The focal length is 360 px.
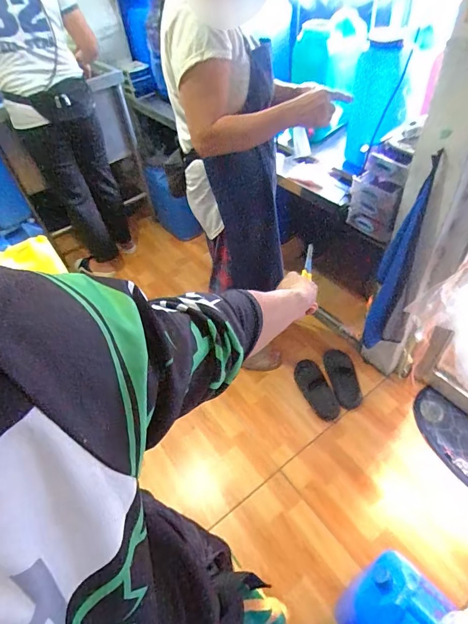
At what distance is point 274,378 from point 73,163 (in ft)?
4.250

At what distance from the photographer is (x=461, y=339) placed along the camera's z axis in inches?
43.40

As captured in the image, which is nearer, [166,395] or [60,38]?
[166,395]

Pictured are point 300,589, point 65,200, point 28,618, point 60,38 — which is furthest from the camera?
point 65,200

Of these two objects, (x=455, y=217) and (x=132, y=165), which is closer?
(x=455, y=217)

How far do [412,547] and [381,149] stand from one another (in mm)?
1193

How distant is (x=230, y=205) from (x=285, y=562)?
1.107m

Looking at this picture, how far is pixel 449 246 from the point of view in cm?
100.3

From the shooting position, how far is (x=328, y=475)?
1.259 m

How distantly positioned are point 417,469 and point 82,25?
2.044 metres

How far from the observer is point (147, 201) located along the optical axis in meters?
2.166

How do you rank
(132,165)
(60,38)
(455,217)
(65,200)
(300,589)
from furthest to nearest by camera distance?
(132,165), (65,200), (60,38), (300,589), (455,217)

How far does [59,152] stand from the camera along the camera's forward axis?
5.220 ft

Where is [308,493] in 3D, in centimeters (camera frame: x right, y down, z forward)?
(25.1, 61.4, 123.2)

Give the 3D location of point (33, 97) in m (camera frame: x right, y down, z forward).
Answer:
(-0.768, -0.822, 1.396)

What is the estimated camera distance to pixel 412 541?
3.669ft

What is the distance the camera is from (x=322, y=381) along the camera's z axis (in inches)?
56.60

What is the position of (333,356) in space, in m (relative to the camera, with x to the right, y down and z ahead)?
(0.400, 0.179, 1.471)

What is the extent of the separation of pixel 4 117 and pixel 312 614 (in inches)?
80.97

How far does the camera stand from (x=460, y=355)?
1.118 metres

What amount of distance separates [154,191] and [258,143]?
1.326 m

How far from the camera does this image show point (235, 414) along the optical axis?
4.635ft
